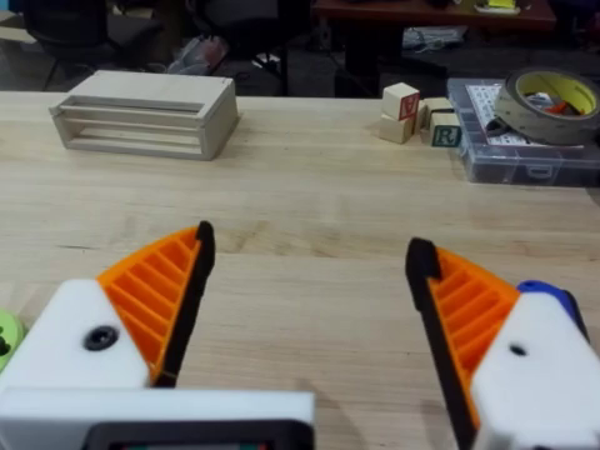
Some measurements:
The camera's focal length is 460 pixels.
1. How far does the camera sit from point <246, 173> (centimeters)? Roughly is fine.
The depth is 50 centimeters.
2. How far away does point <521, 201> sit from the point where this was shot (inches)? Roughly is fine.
I'd say 18 inches.
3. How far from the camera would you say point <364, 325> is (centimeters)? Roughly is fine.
About 35 centimeters.
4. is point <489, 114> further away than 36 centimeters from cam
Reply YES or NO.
YES
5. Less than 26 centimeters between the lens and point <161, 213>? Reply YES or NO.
NO
